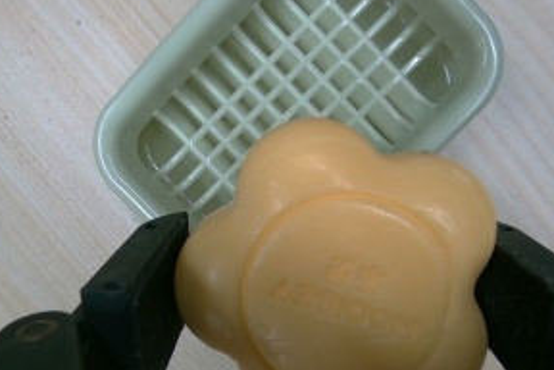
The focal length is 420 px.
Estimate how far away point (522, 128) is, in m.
0.160
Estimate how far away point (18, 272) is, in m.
0.178
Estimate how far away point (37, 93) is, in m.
0.168
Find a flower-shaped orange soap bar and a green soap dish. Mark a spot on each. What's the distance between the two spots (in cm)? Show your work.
Flower-shaped orange soap bar: pixel (329, 268), depth ≈ 7.1 cm
Green soap dish: pixel (370, 56), depth ≈ 14.9 cm
Difference across the image ≈ 7.0 cm
Depth difference = 14.9 - 7.1 = 7.8 cm
Straight-line distance = sqrt(difference across the image^2 + depth difference^2) = sqrt(7.0^2 + 7.8^2) = 10.5 cm
